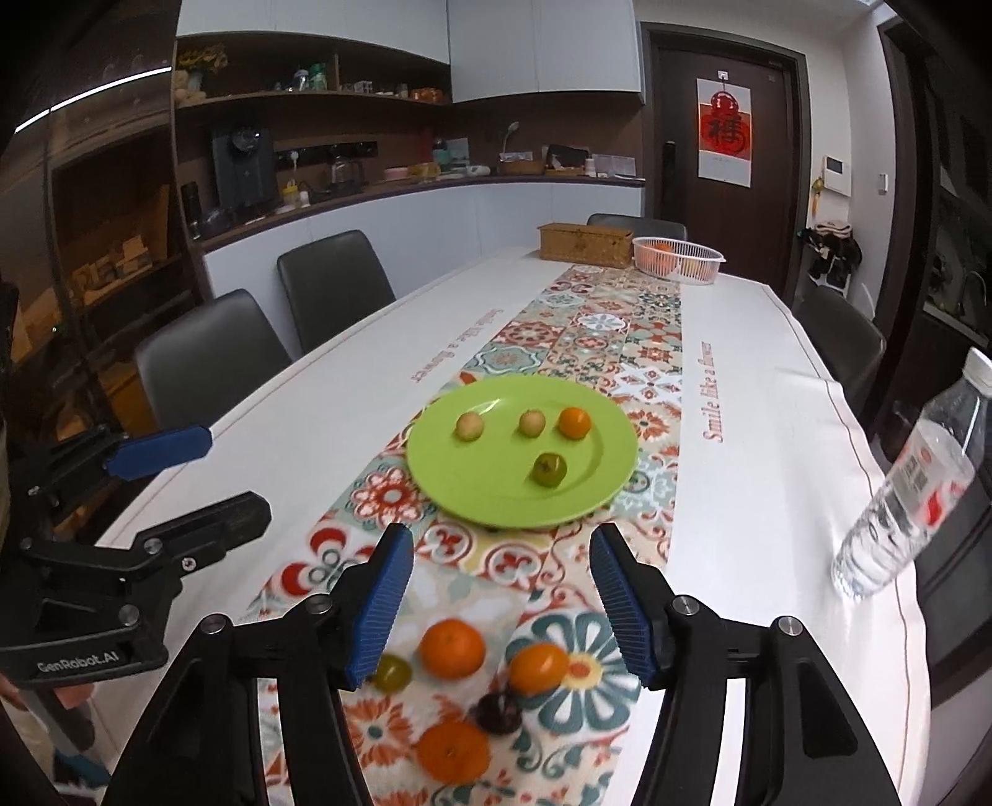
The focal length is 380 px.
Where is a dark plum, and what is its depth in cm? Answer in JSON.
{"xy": [499, 709], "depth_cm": 16.8}
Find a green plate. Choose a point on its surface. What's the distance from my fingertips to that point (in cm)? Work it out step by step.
Where the fingertips would meet: at (505, 532), depth ~ 12.9 cm
Green plate: at (608, 489), depth ~ 29.8 cm
Ahead = object depth - fingertip depth = 29.8 - 12.9 = 16.9 cm
Right of the fingertips ~ 8.5 cm
Down from the fingertips ~ 1.4 cm
Straight-line distance = sqrt(ahead**2 + right**2 + down**2) = sqrt(16.9**2 + 8.5**2 + 1.4**2) = 19.0 cm
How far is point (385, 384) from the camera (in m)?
0.49
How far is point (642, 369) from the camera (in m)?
0.49
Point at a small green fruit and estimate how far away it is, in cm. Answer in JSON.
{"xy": [393, 672], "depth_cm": 18.5}
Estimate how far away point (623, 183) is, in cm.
153.7
